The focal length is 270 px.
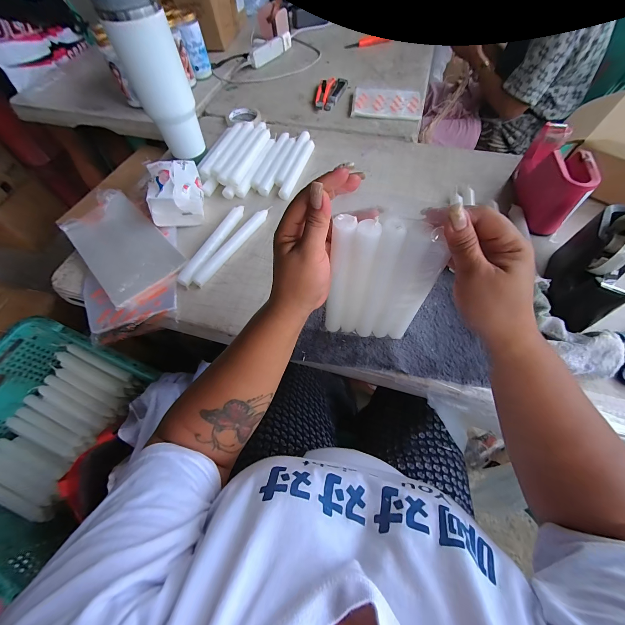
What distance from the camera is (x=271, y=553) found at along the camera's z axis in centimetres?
18.2

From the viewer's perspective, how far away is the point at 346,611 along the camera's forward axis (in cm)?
14.9

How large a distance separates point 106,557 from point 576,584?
12.19 inches

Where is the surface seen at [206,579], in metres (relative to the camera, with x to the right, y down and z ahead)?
(-0.063, 0.159, 0.163)

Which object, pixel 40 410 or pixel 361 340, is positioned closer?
pixel 361 340

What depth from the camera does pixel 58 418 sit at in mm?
657

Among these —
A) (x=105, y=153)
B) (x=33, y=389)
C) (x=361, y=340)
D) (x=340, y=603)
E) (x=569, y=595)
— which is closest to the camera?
(x=340, y=603)

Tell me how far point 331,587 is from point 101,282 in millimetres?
508

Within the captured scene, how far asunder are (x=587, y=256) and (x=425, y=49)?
94.6cm

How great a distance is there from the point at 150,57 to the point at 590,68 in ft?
3.87

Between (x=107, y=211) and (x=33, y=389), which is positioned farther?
(x=33, y=389)

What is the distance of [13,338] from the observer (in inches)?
23.78

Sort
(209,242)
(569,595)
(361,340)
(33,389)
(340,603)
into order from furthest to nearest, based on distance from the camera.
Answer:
(33,389) > (209,242) > (361,340) > (569,595) > (340,603)

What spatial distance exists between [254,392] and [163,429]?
4.14 inches

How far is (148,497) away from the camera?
218 mm

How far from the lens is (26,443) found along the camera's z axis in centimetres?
63.5

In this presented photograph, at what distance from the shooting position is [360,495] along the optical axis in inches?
9.67

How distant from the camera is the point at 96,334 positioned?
0.45 m

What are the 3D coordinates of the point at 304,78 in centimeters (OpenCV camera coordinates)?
(-2.5, -70.4, 82.1)

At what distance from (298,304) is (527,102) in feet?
3.67

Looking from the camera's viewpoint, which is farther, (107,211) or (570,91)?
(570,91)

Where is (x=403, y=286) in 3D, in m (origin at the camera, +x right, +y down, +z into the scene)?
(0.100, -0.028, 0.298)

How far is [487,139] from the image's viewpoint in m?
0.98
